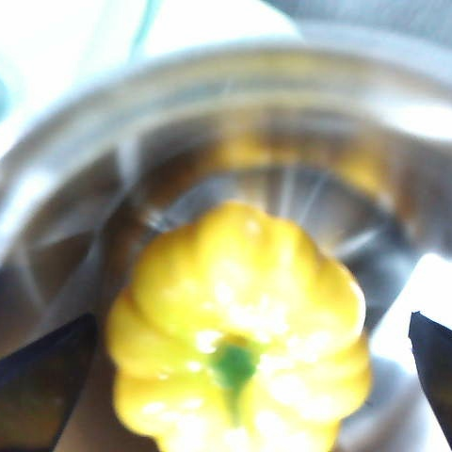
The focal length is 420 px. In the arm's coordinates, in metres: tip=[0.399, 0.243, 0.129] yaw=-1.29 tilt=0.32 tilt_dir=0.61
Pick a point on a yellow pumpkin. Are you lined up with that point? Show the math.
Yellow pumpkin: pixel (240, 368)
Spot straight below the gripper: (255, 326)
Error right in the image ≈ -0.002 m
Error up in the image ≈ -0.008 m
Image right, in the arm's axes = (cos(yaw), sin(yaw)) = (cos(-1.29), sin(-1.29)) = (0.277, -0.961)
Image up, in the arm's axes = (-sin(yaw), cos(yaw)) = (0.961, 0.277)
Move = error right × image right + error up × image up = -0.002 × (0.277, -0.961) + (-0.008) × (0.961, 0.277) = (-0.008, 0.000) m
Goal = tip + move = (0.399, 0.243) + (-0.008, 0.000) = (0.391, 0.243) m
Length of the move = √((-0.008)² + 0.000²) = 0.008 m
Lined up (within 0.02 m)? 0.008 < 0.02, so yes
